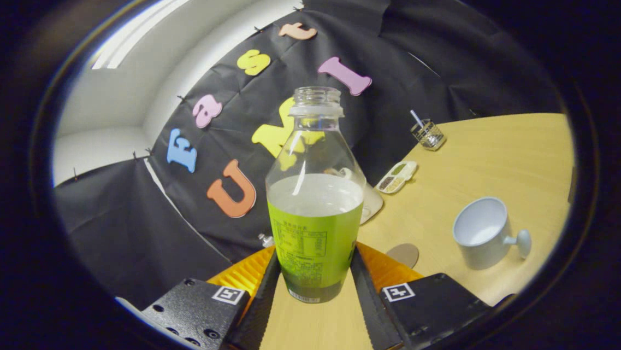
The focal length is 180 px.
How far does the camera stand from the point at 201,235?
867 millimetres

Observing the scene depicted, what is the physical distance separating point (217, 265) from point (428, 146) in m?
1.237

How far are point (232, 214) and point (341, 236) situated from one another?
0.957 meters

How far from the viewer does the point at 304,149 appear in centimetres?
9.6

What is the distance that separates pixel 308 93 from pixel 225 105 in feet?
3.402

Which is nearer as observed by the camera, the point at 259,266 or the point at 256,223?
the point at 259,266

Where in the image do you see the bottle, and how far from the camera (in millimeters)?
(315,214), 91 millimeters

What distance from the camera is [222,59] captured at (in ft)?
2.632

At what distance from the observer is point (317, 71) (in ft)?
2.642

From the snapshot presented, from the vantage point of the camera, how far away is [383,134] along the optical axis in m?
0.792

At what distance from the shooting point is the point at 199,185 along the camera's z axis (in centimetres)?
94.3

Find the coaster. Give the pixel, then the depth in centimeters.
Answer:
(403,254), 27.7 centimeters

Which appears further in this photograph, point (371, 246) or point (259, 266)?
point (371, 246)

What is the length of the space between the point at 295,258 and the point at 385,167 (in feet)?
2.641

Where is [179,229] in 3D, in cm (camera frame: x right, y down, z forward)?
(-79.7, 37.9, 79.5)

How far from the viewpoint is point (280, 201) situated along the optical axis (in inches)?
3.78

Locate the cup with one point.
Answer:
(483, 233)

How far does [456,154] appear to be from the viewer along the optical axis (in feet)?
1.231

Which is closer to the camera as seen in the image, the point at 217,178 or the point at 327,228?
the point at 327,228

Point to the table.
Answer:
[507,149]

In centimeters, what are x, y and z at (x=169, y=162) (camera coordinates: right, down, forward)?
(-102.7, -10.3, 96.5)
